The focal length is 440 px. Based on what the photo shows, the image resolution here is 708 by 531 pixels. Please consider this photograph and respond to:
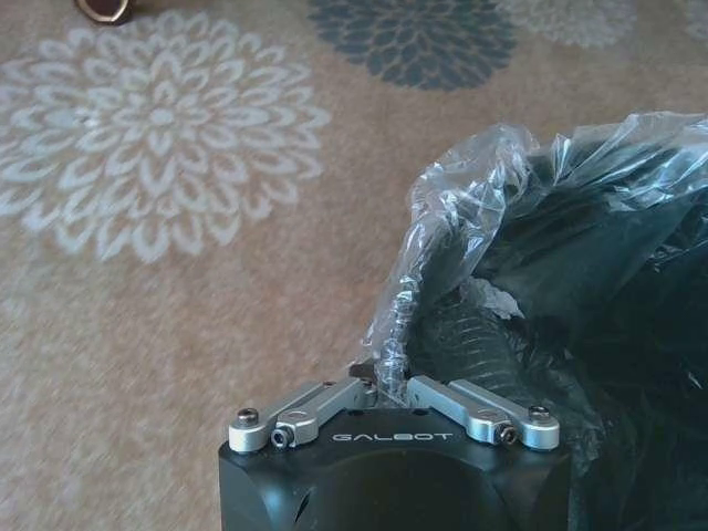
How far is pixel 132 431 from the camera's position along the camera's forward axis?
16.30 inches

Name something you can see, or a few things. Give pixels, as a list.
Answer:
- clear liner bag [465,188]

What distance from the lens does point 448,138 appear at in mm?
651

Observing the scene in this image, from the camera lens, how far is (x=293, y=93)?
2.113ft

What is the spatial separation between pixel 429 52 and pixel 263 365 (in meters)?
0.59

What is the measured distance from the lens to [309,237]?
539 millimetres

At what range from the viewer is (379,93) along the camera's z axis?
67.1cm

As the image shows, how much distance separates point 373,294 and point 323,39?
1.492ft

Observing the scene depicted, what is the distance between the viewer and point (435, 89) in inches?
27.35

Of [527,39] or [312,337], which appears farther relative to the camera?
[527,39]

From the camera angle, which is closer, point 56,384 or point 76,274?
point 56,384

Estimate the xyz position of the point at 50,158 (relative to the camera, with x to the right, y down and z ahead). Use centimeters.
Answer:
(-37.8, -14.0, 53.4)

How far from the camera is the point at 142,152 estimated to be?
55.8 cm

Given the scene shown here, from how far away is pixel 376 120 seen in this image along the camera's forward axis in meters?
0.65

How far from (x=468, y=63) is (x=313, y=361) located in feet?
1.88

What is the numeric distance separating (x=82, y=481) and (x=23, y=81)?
524 mm

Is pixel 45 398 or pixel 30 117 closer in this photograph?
pixel 45 398

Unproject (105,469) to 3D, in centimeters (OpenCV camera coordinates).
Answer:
(-23.0, 18.1, 39.7)
